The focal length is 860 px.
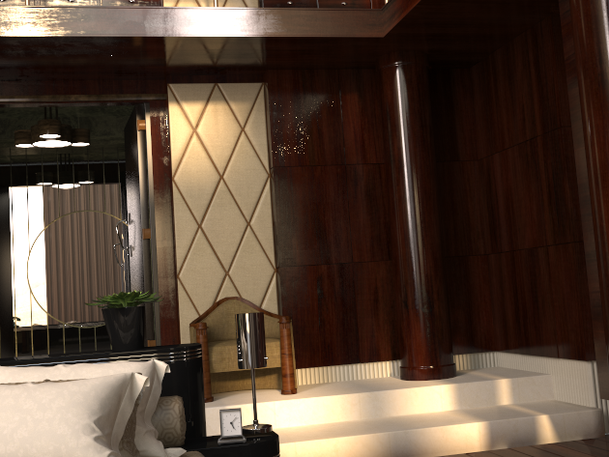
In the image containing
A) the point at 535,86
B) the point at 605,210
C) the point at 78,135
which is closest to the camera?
the point at 605,210

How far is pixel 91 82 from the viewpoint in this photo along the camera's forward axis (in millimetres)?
5230

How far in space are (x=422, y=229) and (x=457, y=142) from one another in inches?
32.0

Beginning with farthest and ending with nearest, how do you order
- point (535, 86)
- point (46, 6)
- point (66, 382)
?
point (535, 86) → point (46, 6) → point (66, 382)

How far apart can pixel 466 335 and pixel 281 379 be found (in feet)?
4.08

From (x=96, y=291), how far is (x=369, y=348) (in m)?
2.63

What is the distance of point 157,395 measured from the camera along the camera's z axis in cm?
264

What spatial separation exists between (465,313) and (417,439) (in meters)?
1.46

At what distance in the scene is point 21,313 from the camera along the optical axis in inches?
264

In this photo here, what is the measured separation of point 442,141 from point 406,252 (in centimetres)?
89

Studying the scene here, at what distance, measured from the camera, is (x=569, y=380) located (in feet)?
15.1

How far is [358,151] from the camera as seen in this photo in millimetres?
5331

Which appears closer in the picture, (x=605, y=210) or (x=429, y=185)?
(x=605, y=210)

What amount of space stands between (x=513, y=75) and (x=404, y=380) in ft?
6.17

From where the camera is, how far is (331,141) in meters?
5.30

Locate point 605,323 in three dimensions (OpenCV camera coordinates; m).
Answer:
(1.04, 0.33, 2.97)

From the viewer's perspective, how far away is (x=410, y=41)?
4855mm

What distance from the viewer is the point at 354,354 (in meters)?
5.21

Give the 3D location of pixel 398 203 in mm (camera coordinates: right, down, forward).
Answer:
(553, -148, 5029)

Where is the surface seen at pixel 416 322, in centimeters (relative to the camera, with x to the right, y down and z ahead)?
(64, 54, 495)

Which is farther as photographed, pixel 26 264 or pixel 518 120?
pixel 26 264

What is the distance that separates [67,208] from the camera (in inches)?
270

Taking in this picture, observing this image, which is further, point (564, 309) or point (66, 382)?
point (564, 309)
